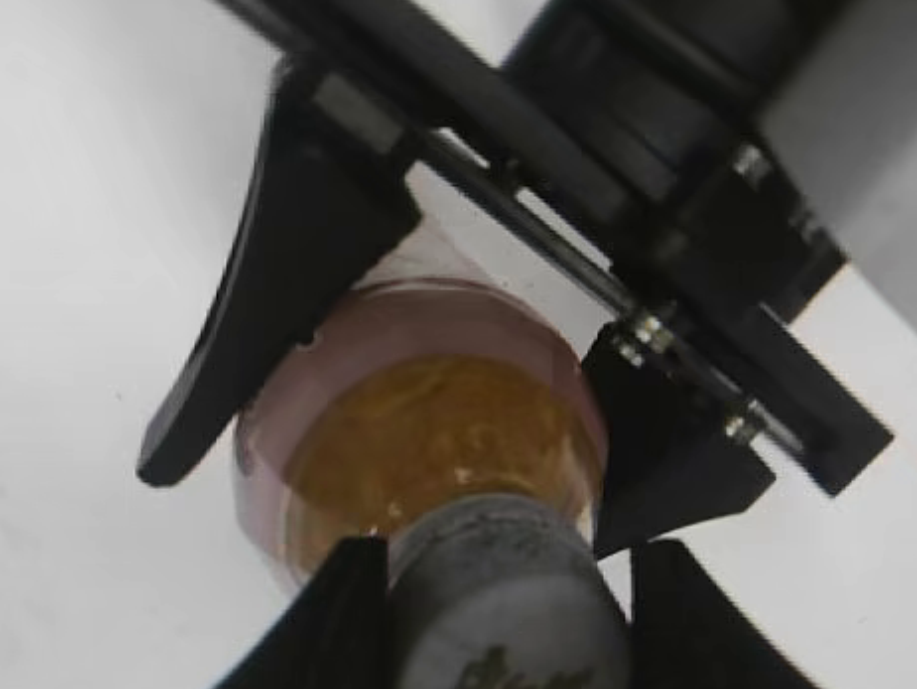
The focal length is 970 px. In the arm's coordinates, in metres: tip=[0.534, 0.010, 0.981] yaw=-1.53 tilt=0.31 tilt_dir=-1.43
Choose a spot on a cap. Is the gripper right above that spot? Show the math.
Cap: pixel (505, 662)
Where the gripper would land: (513, 616)
Offset right in the image ≈ -0.006 m
Offset up in the image ≈ 0.005 m, after correcting for the viewing angle (in raw pixels, the point is below the landing spot)
Image right, in the arm's axes = (cos(yaw), sin(yaw)) = (cos(-1.53), sin(-1.53)) = (0.041, -0.999)
Image up, in the arm's axes = (-sin(yaw), cos(yaw)) = (0.999, 0.041)
Move = offset right * image right + offset up * image up = -0.006 * (0.041, -0.999) + 0.005 * (0.999, 0.041) = (0.005, 0.006) m
Target = tip + move = (0.534, 0.010) + (0.005, 0.006) = (0.539, 0.016) m
Distance to move = sqrt(0.005^2 + 0.006^2) = 0.008 m
Lined up (within 0.02 m)? 0.008 < 0.02, so yes
